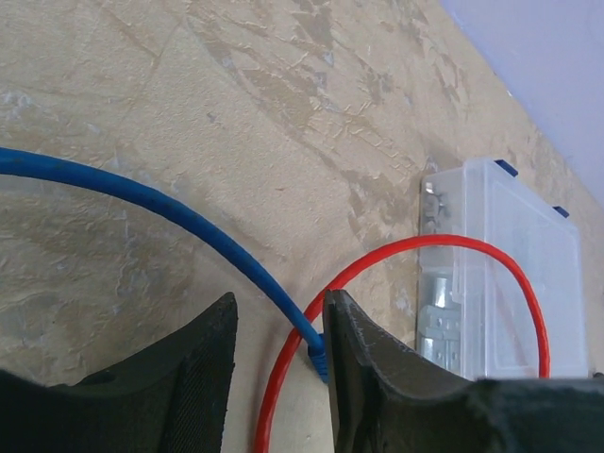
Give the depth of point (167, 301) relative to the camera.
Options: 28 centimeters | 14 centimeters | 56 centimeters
14 centimeters
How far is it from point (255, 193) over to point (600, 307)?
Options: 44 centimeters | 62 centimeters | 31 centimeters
62 centimeters
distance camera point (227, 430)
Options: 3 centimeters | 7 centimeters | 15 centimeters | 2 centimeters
15 centimeters
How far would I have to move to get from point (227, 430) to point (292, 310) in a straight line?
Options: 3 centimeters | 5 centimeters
5 centimeters
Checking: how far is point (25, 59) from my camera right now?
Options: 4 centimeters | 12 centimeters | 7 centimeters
12 centimeters
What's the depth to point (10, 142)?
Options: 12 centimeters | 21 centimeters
12 centimeters
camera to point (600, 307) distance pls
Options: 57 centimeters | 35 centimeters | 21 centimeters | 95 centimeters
57 centimeters
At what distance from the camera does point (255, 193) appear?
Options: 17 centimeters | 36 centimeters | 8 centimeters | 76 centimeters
17 centimeters
